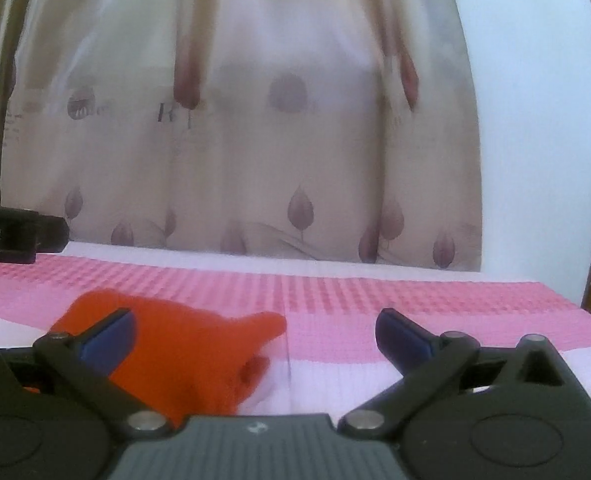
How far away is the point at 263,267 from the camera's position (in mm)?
682

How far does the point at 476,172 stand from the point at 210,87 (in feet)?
1.84

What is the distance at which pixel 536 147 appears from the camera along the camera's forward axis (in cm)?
69.7

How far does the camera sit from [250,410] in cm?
28.7

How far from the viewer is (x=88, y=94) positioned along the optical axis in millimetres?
659

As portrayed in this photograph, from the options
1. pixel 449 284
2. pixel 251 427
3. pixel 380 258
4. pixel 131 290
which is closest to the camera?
pixel 251 427

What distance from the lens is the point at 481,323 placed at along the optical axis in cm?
46.1

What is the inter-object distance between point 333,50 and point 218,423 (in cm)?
72.7

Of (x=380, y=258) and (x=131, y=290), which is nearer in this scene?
(x=131, y=290)

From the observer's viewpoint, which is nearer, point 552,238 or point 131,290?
point 131,290

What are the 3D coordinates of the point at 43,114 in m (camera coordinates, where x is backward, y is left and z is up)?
(-0.641, 0.545, 0.273)

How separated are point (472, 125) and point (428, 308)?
395 mm

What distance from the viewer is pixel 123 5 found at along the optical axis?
0.61 meters

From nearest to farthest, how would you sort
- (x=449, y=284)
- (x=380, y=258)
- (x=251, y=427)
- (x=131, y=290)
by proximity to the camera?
(x=251, y=427) → (x=131, y=290) → (x=449, y=284) → (x=380, y=258)

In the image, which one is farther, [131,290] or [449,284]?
[449,284]

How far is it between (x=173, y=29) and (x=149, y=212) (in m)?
0.38

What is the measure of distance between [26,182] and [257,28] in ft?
2.00

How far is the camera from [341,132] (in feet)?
2.26

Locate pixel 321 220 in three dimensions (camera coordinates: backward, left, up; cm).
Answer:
(-72.8, -5.2, 3.7)

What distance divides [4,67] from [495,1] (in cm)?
114.8

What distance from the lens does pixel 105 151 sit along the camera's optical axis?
0.69 m

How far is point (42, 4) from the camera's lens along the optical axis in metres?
0.55

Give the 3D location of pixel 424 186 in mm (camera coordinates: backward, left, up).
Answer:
(-679, -249, 99)
